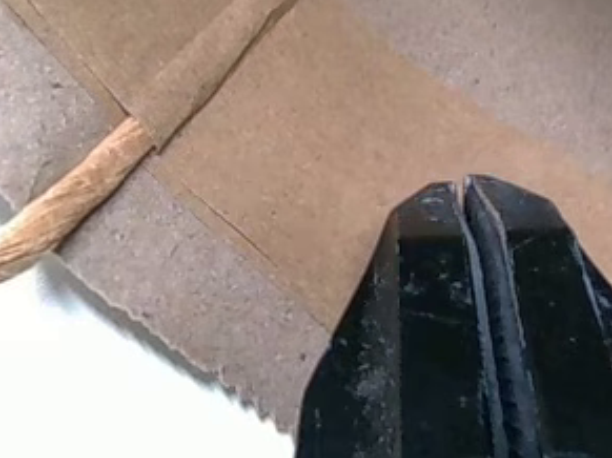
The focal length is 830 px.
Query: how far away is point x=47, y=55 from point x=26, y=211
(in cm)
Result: 1.7 cm
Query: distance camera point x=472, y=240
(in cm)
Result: 7.9 cm
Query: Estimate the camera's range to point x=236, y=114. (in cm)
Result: 10.3 cm
